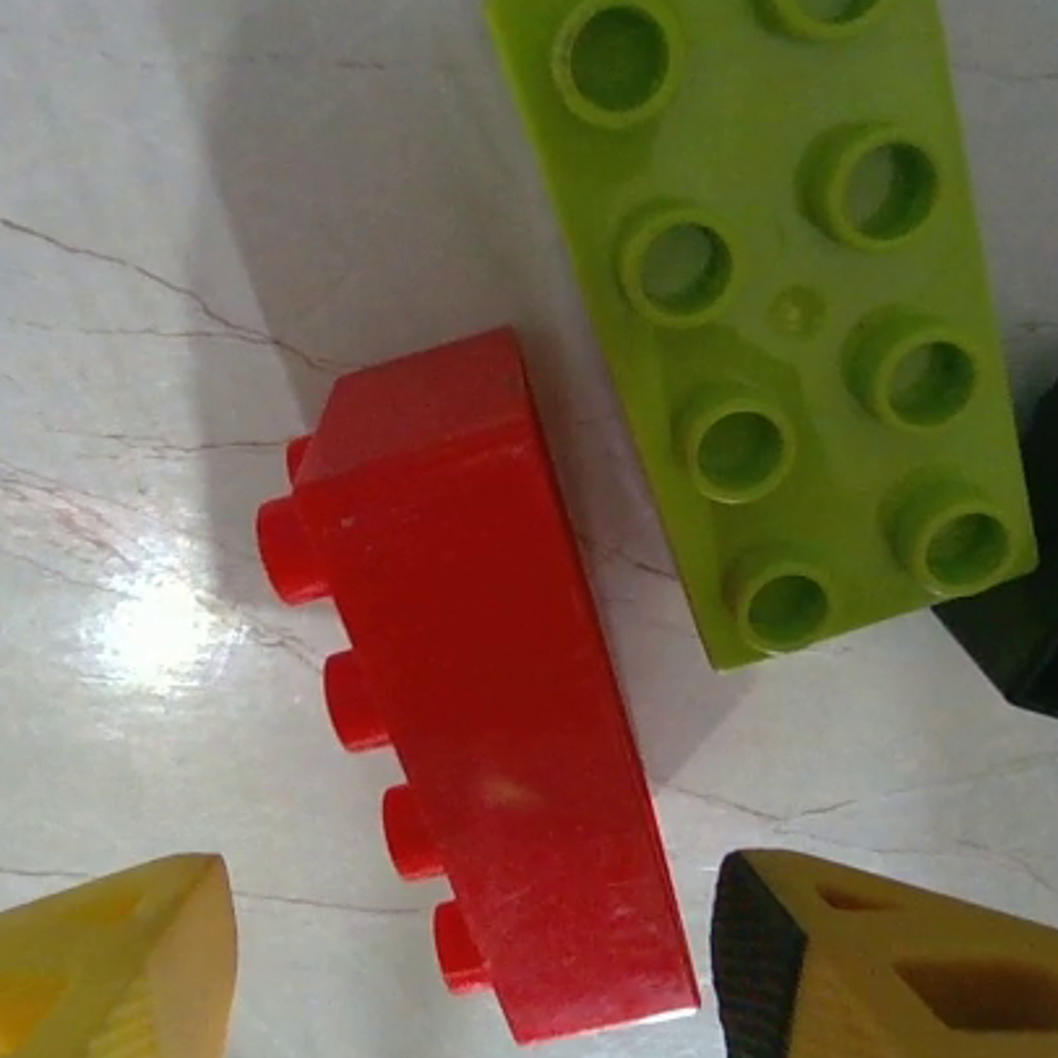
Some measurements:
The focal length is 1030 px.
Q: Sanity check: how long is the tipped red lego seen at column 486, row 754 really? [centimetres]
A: About 7.2 cm, I think.
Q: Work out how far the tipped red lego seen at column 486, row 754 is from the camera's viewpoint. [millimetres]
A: I'd estimate 90 mm.
